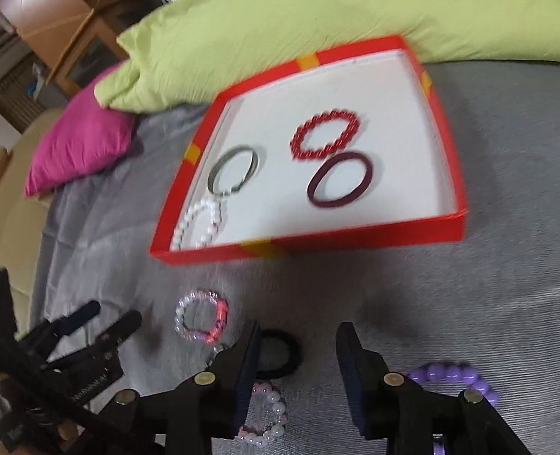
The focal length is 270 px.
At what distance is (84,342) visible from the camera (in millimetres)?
284

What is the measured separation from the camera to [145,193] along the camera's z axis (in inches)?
15.24

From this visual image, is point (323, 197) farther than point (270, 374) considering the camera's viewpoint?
Yes

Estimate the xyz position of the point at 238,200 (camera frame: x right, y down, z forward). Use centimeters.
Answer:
(-3.9, -2.5, 24.8)

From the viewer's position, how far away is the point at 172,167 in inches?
15.13

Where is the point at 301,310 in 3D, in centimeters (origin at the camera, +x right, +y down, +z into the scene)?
(1.4, 5.3, 16.5)

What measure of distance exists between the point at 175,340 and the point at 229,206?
131 mm

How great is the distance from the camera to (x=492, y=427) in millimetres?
41

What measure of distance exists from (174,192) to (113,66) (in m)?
0.622

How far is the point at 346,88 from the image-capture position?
0.261 metres

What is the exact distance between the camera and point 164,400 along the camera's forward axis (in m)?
0.068

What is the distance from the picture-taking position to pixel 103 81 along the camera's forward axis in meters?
0.413

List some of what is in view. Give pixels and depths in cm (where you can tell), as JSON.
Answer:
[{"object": "white bead bracelet", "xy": [199, 229]}, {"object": "small pink bracelet", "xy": [266, 418]}, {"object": "red bead bracelet", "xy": [325, 135]}, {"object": "light green quilt", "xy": [335, 27], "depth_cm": 26.0}, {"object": "black band", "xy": [276, 354]}, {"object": "magenta cushion", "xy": [81, 146], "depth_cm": 47.7}]

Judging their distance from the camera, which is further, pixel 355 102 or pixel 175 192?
pixel 175 192

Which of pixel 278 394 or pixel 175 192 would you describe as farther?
pixel 175 192

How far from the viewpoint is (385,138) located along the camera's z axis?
19.9 centimetres

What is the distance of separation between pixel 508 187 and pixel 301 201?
0.518 ft

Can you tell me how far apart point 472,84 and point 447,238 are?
198 millimetres
